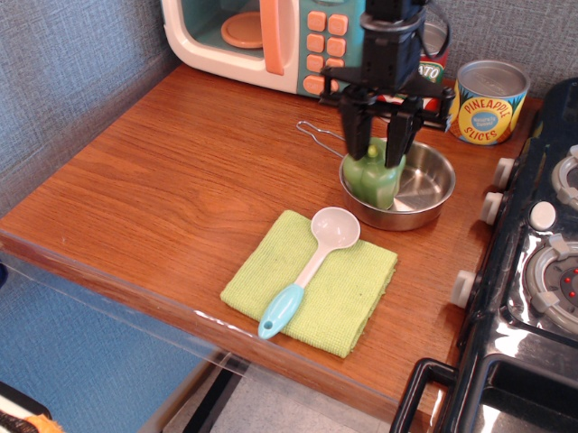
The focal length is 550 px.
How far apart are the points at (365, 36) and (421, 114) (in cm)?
6.8
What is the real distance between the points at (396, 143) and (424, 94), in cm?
4.4
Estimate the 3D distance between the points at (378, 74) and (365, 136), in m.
0.067
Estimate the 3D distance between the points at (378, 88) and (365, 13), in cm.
5.2
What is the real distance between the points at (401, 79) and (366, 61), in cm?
2.8
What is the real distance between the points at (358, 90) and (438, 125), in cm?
6.5
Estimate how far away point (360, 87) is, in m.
0.413
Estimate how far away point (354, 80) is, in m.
0.399
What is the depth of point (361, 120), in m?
0.423
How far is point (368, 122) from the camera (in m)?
0.438
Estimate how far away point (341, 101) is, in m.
0.411
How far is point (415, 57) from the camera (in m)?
0.400
